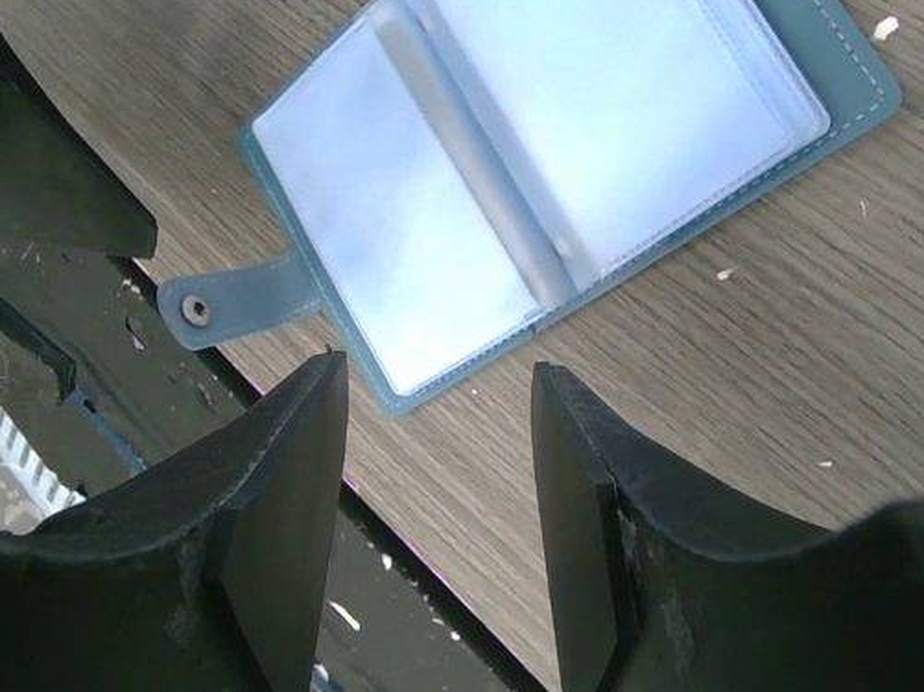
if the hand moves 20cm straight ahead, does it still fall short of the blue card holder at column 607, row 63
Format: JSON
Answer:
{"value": false}
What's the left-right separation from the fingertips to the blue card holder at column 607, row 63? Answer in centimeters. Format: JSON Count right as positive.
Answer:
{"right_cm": 4.0}
